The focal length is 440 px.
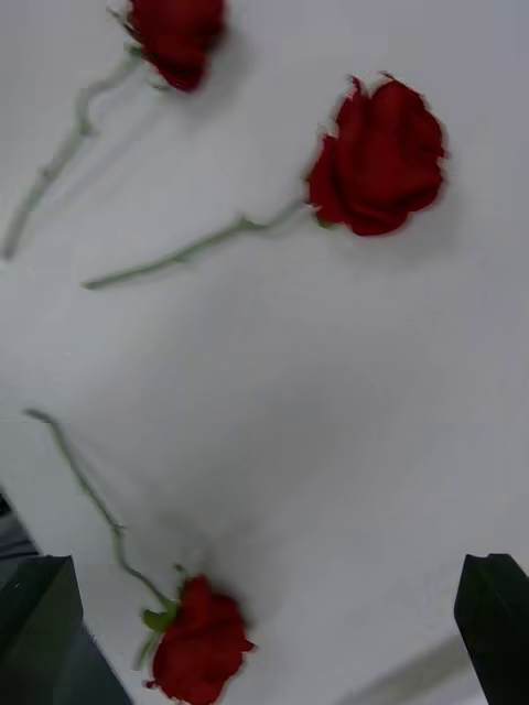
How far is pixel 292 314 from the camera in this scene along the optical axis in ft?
1.074

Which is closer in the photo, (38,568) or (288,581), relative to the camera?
(38,568)

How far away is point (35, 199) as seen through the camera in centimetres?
42.0

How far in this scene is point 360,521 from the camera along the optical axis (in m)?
0.317

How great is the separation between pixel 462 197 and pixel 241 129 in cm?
17.1

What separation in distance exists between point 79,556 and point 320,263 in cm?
36.5

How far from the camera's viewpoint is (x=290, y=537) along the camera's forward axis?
33.9cm

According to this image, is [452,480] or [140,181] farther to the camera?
[140,181]

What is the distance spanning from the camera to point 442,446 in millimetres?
293

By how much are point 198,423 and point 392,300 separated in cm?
18.4

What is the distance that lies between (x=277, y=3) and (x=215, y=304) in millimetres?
228

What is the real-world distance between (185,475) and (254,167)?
10.15 inches

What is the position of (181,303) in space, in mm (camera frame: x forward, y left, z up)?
(364, 65, 42)

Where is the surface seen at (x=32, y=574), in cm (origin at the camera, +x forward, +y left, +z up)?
(9.0, 4.8, -4.6)

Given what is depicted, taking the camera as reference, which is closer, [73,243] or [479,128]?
[479,128]

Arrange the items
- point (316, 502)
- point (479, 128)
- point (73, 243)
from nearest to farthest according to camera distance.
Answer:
point (479, 128) → point (316, 502) → point (73, 243)

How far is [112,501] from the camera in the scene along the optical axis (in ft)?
1.329

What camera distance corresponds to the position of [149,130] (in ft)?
1.201

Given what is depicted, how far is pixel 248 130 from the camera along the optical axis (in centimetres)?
33.2

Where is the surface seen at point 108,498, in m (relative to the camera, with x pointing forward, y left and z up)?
(0.407, 0.142, -0.136)

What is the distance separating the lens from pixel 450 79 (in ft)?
0.912

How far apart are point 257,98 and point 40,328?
0.292 meters

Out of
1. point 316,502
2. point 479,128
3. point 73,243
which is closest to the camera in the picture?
point 479,128
